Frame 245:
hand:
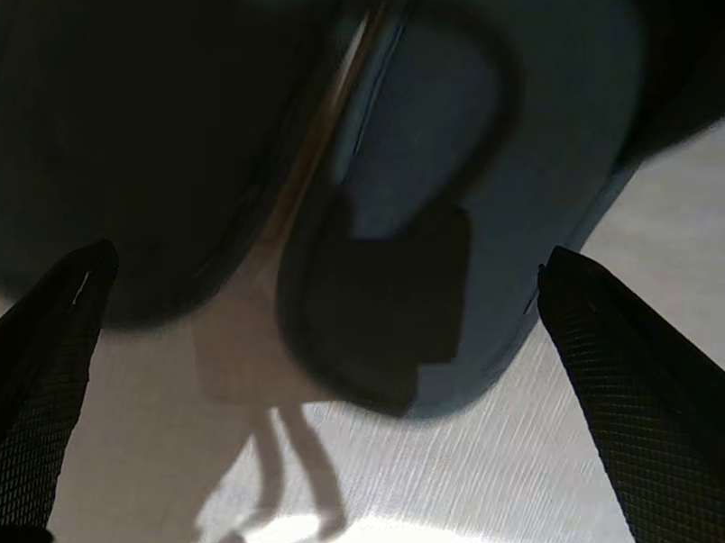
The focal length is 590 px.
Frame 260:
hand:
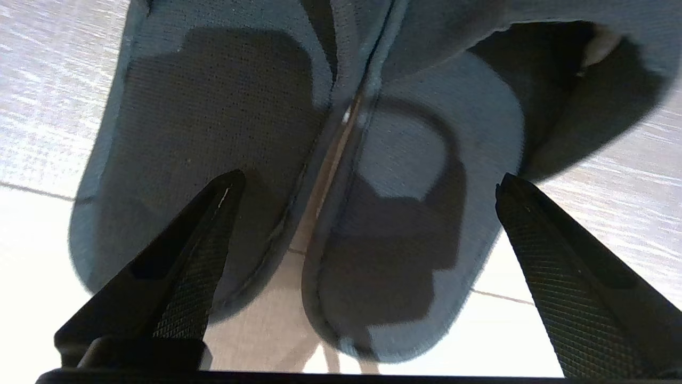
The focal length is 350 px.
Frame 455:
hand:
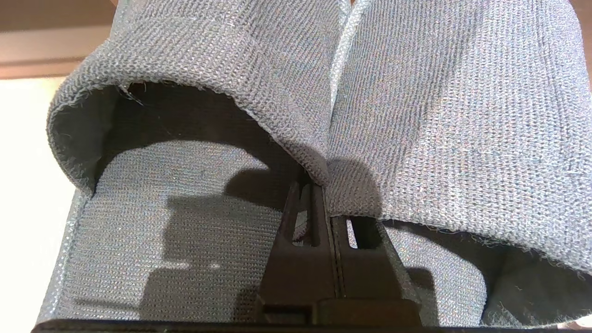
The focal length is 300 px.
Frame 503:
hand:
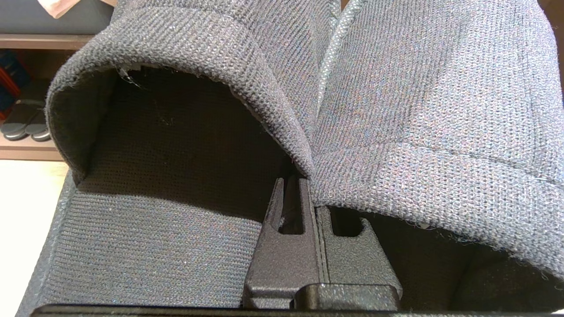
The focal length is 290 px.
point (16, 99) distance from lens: 96.8 cm
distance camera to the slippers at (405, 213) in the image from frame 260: 15.7 cm
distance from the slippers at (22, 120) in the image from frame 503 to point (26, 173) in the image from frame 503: 16.9 cm
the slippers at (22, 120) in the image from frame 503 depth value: 90.2 cm
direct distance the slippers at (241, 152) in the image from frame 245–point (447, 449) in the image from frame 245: 11.4 cm
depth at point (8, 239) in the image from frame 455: 68.0 cm
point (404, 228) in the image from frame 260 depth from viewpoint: 15.7 cm
